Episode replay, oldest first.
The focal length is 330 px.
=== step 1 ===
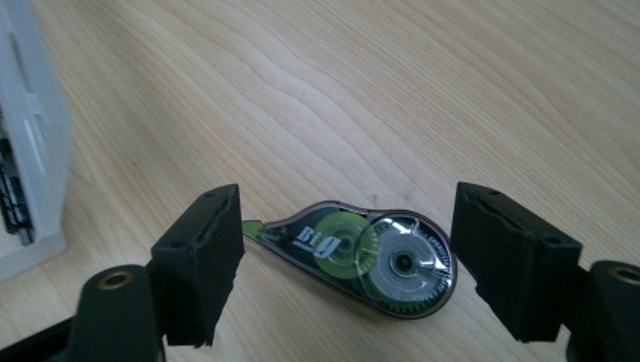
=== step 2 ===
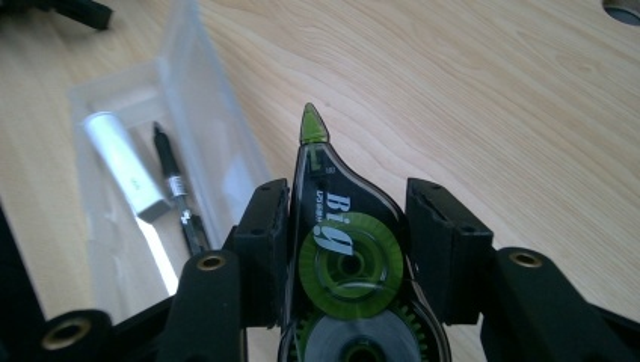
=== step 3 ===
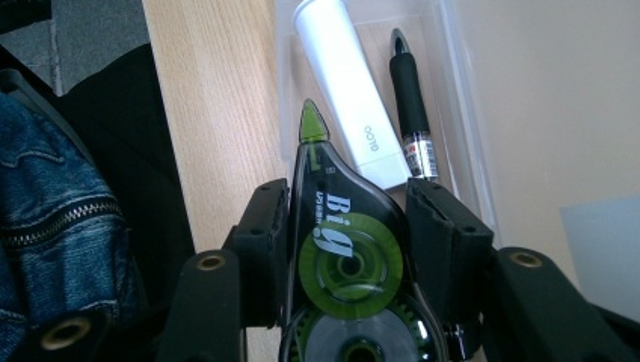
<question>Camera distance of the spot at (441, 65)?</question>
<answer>154 millimetres</answer>
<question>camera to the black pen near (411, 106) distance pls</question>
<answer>139 millimetres</answer>
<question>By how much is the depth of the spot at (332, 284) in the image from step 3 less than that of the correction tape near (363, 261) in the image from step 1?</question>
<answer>60 millimetres</answer>
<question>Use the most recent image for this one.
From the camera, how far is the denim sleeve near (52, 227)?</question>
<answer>184 millimetres</answer>
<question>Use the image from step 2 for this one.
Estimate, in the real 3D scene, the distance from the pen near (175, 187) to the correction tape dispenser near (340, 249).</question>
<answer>170 millimetres</answer>
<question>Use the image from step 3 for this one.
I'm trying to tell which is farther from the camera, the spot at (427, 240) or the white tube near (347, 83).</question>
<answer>the white tube near (347, 83)</answer>
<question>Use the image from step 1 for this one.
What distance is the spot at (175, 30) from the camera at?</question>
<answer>207 millimetres</answer>
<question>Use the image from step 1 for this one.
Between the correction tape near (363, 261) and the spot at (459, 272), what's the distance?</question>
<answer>53 millimetres</answer>
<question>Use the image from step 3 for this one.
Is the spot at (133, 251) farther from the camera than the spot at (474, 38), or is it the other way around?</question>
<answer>the spot at (133, 251)</answer>
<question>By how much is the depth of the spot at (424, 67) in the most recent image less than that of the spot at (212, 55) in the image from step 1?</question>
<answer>46 millimetres</answer>
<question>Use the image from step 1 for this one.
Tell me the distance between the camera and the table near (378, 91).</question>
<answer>198 millimetres</answer>
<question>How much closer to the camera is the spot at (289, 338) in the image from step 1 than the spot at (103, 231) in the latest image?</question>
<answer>46 millimetres</answer>
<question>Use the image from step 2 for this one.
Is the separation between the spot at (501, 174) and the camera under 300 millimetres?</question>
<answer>yes</answer>
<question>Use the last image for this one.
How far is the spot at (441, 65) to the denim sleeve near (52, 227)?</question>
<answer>225 millimetres</answer>
